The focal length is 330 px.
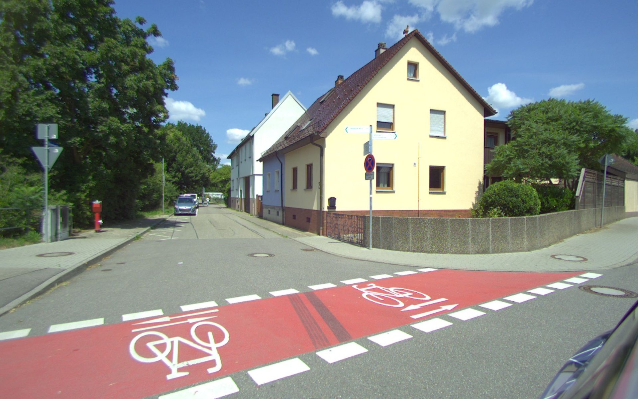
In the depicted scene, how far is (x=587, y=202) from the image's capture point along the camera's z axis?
12.8 m

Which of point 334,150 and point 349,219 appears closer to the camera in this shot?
point 349,219

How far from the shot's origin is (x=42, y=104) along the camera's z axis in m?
12.2

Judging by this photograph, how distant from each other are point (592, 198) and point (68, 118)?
69.5ft

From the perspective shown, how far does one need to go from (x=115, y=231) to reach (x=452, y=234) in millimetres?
12950

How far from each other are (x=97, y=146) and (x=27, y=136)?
3601 mm

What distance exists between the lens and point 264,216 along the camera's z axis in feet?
82.6

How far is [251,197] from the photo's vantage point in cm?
3005

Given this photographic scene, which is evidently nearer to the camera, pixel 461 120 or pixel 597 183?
pixel 597 183

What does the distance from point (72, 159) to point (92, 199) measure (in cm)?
249

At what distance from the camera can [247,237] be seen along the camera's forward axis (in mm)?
13419

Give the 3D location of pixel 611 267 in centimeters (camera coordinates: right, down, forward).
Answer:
(645, 150, 716)

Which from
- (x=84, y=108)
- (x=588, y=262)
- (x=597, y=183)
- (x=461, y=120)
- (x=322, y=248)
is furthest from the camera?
(x=461, y=120)

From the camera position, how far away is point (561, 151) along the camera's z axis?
40.3 ft

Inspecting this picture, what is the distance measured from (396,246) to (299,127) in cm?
1227

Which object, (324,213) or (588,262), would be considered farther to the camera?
(324,213)

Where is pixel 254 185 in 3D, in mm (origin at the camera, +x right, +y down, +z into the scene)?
(-5299, -880, 28885)

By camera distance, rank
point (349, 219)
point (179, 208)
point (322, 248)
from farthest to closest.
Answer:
point (179, 208)
point (349, 219)
point (322, 248)

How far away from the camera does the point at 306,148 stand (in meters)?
16.5

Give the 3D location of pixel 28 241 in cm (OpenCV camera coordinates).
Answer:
(-843, 130, 971)

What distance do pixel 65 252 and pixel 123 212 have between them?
39.8 feet

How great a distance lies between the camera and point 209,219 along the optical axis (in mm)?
23521

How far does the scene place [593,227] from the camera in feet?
42.7
